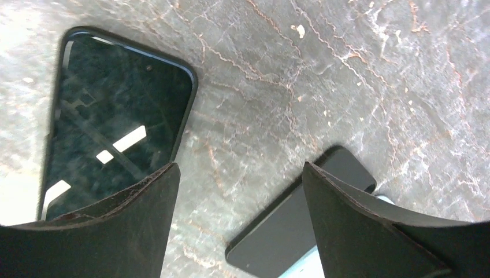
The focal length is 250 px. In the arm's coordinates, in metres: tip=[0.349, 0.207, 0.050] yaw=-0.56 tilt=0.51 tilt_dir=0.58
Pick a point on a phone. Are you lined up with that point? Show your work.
Phone: at (126, 87)
Where the gripper would land: (228, 141)
Offset right in the image ≈ -0.061 m
Offset up in the image ≈ 0.046 m
Image right, in the arm's axes = (cos(yaw), sin(yaw)) = (cos(-0.56), sin(-0.56)) = (0.847, -0.531)
Image up, in the arm's axes = (-sin(yaw), cos(yaw)) = (0.531, 0.847)
Move = offset right × image right + offset up × image up = -0.061 × (0.847, -0.531) + 0.046 × (0.531, 0.847) = (-0.027, 0.071) m
New position = tip + move = (0.349, 0.207) + (-0.027, 0.071) = (0.322, 0.278) m
Length of the move = √((-0.027)² + 0.071²) = 0.076 m
Lined up (within 0.02 m)? 0.076 ≥ 0.02, so no
